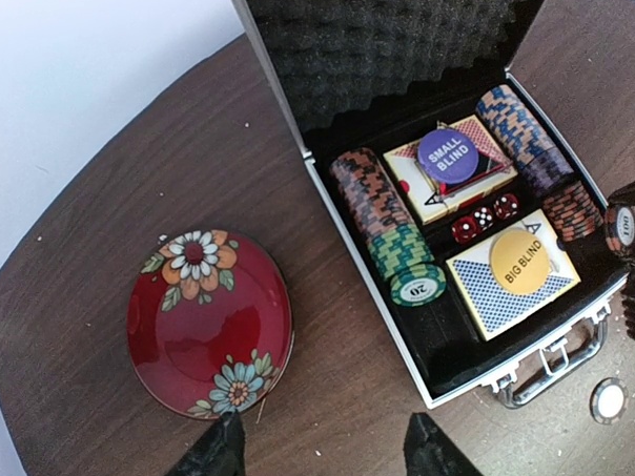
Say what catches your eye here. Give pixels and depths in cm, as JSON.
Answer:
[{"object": "red flowered plate", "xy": [206, 321], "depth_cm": 27.7}, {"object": "handle", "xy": [547, 369], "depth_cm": 21.1}]

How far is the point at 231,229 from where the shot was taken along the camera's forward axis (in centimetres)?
30.6

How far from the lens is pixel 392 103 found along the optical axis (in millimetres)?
265

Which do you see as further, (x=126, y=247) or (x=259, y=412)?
(x=126, y=247)

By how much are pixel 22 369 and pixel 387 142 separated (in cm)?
48.3

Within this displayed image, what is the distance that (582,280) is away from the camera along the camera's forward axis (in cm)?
21.3

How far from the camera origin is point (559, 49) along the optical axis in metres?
0.301

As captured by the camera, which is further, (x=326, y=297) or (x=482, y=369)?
(x=326, y=297)

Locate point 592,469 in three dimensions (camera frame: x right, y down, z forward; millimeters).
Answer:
(225, 187, 185)

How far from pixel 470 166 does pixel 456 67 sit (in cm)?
9.4

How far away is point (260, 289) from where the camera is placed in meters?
0.275

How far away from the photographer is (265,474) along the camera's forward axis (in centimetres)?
23.8

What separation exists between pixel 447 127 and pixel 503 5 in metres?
0.108

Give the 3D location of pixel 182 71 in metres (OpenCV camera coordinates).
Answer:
(-0.166, -0.205, 0.383)

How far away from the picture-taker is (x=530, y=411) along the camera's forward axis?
0.705 feet

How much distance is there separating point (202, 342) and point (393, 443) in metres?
0.172

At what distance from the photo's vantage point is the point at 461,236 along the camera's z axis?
0.250 meters

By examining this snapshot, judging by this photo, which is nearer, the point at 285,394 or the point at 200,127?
the point at 285,394
